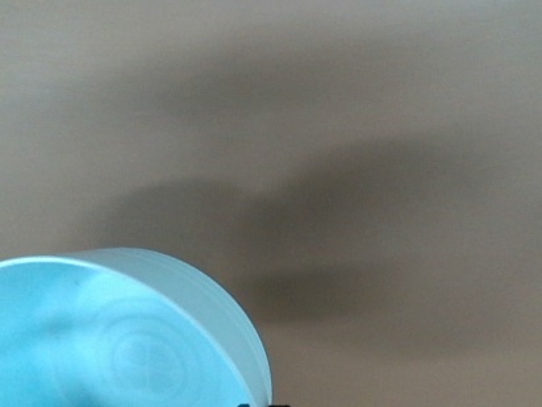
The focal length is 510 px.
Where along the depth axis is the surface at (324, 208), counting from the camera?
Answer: 241 mm
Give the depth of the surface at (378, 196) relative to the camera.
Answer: 233 mm
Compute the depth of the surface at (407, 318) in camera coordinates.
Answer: 249 mm
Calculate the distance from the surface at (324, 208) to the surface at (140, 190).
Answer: 92 mm
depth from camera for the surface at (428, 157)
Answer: 222 mm
